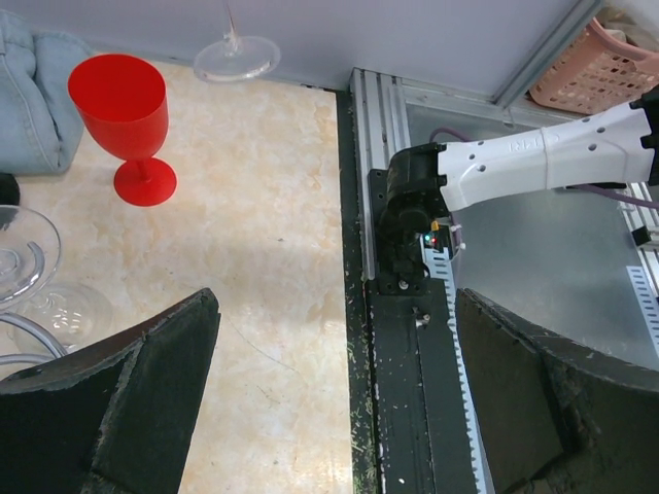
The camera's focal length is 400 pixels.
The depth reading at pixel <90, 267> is 45.6cm.
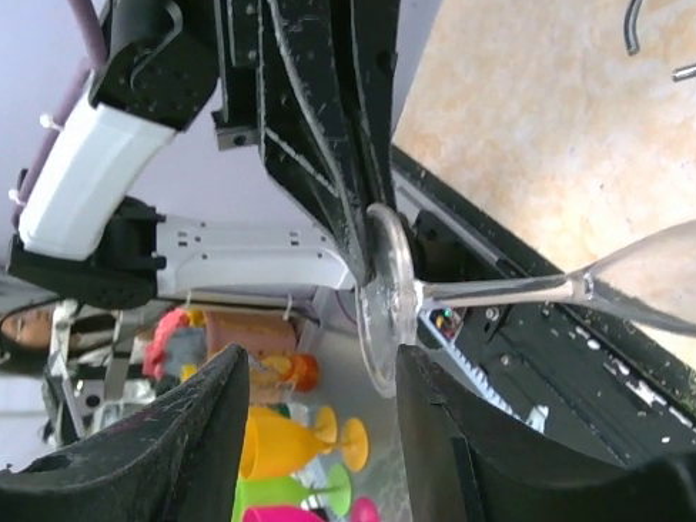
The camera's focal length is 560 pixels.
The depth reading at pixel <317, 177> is 22.0cm.
